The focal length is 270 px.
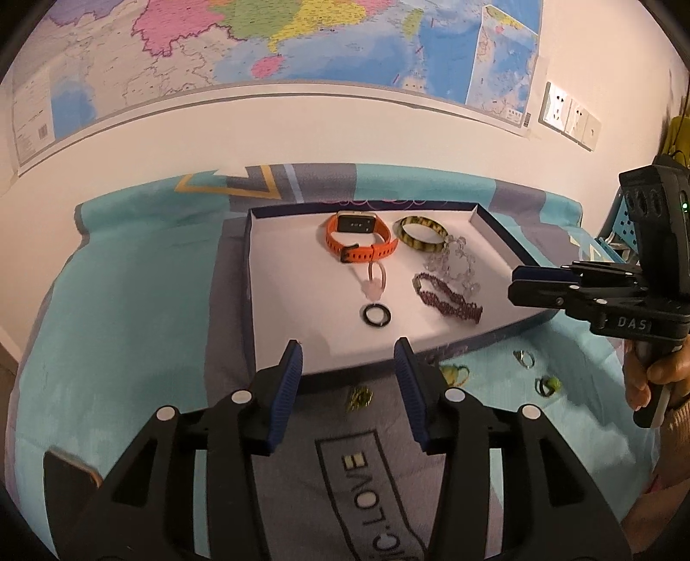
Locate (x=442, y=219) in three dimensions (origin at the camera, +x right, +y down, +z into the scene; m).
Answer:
(0.126, -0.077, 0.328)

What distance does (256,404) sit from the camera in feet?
0.247

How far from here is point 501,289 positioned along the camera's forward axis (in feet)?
0.824

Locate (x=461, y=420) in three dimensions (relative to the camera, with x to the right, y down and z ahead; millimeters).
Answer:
(33, 41, 64)

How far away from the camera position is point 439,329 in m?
0.207

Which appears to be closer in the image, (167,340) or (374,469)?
(374,469)

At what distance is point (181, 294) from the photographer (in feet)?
0.659

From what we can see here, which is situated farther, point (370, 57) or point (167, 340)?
point (370, 57)

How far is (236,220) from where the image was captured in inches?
11.23

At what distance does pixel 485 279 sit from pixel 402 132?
22.5cm

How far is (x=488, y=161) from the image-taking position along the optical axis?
373mm

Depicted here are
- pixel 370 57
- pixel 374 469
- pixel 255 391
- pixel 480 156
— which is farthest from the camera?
pixel 480 156

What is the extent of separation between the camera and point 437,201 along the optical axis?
1.019 feet

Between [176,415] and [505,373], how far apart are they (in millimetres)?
222

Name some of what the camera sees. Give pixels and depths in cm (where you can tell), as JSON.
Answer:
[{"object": "tortoiseshell bangle", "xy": [421, 233]}, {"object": "yellow-green ring", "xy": [453, 373]}, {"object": "purple beaded bracelet", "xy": [449, 298]}, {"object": "orange watch", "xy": [360, 242]}, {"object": "white tray", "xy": [293, 302], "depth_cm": 20.6}, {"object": "clear bead bracelet", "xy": [453, 263]}]

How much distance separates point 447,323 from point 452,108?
12.04 inches

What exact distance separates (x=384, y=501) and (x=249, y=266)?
0.195 m

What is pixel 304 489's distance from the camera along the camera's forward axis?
0.113 meters
